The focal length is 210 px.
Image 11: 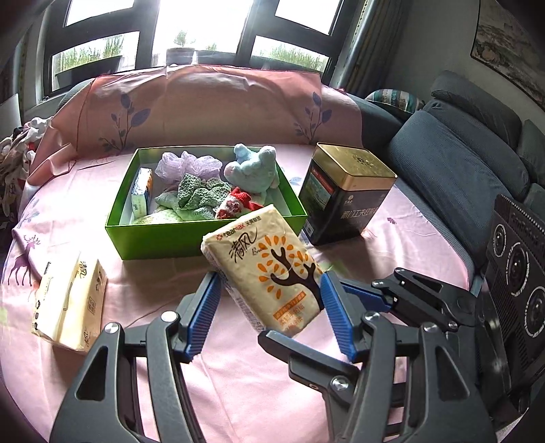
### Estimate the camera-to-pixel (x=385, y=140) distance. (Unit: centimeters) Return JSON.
{"answer_cm": 82.3}

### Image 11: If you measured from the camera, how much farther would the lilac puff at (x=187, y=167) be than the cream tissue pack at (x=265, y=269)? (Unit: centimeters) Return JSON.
{"answer_cm": 18.0}

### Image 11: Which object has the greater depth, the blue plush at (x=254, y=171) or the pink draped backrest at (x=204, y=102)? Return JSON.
{"answer": "pink draped backrest"}

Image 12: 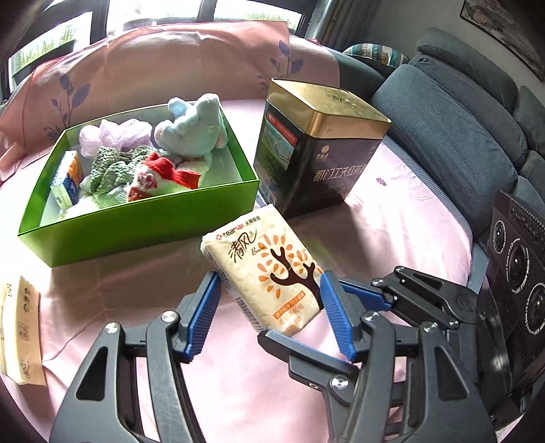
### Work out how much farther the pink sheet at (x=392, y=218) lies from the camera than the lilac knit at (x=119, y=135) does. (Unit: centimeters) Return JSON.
{"answer_cm": 13.6}

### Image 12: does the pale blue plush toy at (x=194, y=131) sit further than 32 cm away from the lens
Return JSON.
{"answer": false}

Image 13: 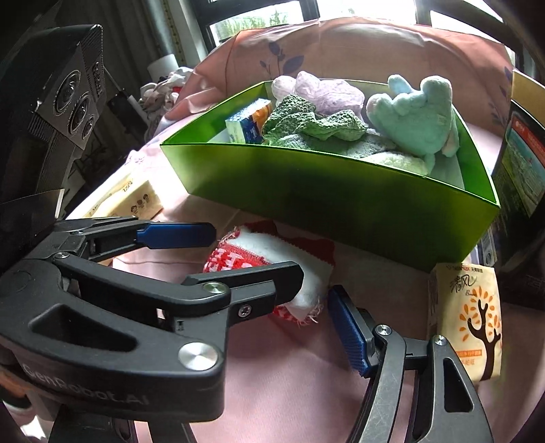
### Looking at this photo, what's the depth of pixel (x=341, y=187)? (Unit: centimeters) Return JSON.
{"answer_cm": 10.7}

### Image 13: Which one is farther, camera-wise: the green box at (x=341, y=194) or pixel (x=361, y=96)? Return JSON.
{"answer": "pixel (x=361, y=96)"}

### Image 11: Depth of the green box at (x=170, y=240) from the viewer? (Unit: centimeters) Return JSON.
{"answer_cm": 24.1}

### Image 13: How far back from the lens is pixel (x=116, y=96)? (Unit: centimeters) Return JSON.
{"answer_cm": 77.0}

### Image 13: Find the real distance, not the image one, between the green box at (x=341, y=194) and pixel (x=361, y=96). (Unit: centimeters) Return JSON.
{"answer_cm": 13.8}

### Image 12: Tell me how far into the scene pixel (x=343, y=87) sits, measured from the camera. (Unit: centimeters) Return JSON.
{"answer_cm": 61.8}

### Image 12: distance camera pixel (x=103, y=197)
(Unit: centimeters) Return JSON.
{"answer_cm": 15.8}

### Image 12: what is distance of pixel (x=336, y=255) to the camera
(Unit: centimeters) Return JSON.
{"answer_cm": 24.0}

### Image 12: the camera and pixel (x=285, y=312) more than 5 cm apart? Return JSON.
{"answer": true}

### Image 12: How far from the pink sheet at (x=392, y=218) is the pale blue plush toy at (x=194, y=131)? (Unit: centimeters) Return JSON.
{"answer_cm": 32.7}

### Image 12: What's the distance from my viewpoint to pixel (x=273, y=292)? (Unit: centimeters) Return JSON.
{"answer_cm": 10.6}

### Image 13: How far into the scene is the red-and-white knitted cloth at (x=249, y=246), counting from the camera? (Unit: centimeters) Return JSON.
{"answer_cm": 11.3}

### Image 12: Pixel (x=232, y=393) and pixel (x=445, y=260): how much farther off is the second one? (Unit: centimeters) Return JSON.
{"answer_cm": 16.5}

